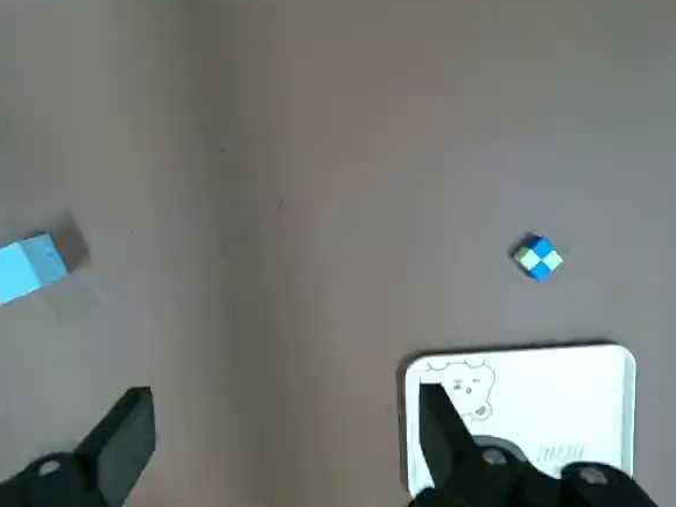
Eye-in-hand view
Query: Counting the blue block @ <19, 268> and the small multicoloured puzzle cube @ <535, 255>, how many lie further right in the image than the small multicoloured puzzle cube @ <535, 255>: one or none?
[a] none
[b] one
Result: a
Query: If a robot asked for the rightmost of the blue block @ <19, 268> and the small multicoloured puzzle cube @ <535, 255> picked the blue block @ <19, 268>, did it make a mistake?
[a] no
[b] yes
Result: b
